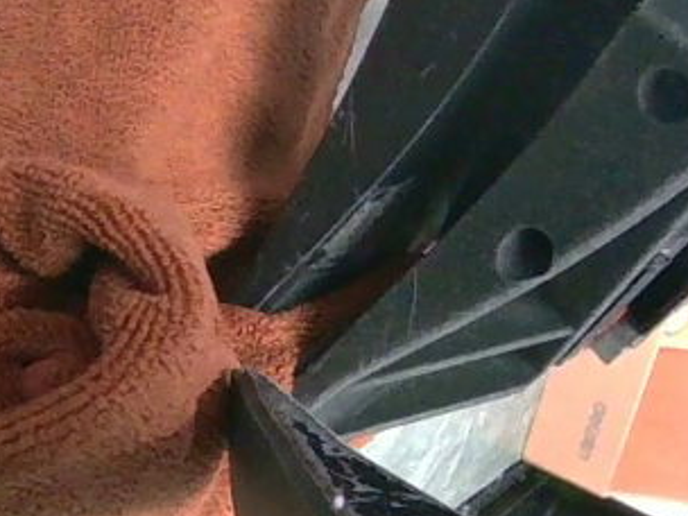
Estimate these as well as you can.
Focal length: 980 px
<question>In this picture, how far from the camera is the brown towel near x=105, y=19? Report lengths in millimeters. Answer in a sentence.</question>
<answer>The brown towel near x=105, y=19 has a depth from the camera of 158 mm.</answer>
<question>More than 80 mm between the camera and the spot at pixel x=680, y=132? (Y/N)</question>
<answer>Y.</answer>
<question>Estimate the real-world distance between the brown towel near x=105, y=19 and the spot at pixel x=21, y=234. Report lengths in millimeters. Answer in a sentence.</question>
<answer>The distance from the brown towel near x=105, y=19 to the spot at pixel x=21, y=234 is 41 mm.</answer>
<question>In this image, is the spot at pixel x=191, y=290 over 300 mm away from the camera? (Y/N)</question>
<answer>N.</answer>
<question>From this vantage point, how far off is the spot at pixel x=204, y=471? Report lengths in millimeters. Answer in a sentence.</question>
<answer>The depth at the spot at pixel x=204, y=471 is 148 mm.</answer>
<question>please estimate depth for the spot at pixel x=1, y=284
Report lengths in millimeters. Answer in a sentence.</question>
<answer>Along the camera's viewing axis, the spot at pixel x=1, y=284 is 142 mm out.</answer>
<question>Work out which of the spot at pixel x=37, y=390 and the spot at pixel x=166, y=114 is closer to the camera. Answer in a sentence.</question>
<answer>Of the spot at pixel x=37, y=390 and the spot at pixel x=166, y=114, the one in front from the camera's view is the spot at pixel x=37, y=390.</answer>
